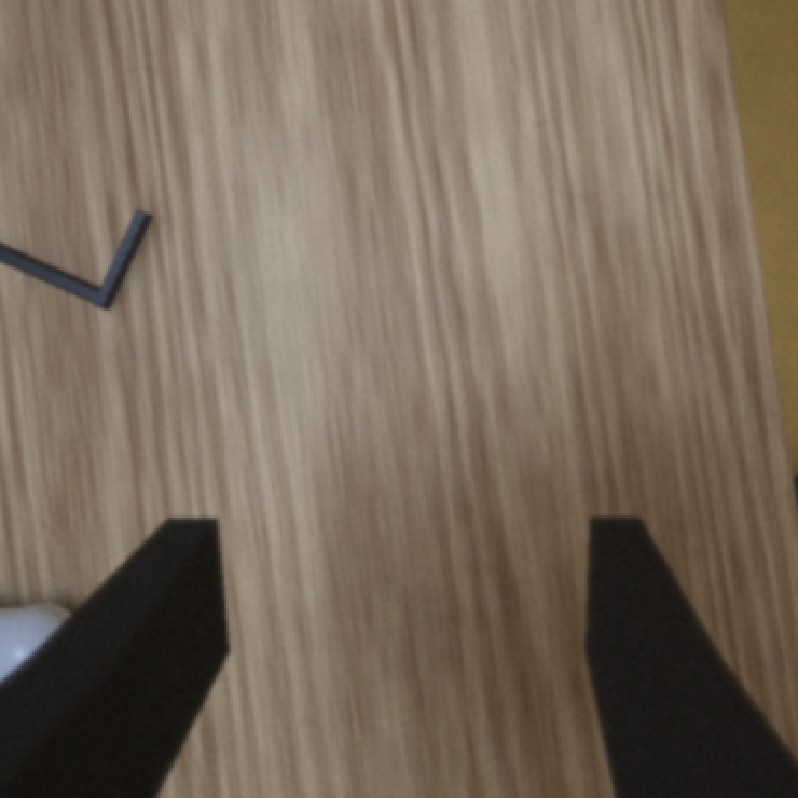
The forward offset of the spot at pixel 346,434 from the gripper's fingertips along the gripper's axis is 4.1 in.
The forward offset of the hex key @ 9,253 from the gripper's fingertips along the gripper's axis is 4.4 in.
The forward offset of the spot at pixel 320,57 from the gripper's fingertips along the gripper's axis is 5.1 in.
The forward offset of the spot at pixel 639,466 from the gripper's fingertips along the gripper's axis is 4.0 in.
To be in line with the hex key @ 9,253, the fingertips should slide 4.6 in to the left.
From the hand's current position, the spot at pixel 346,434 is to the left.
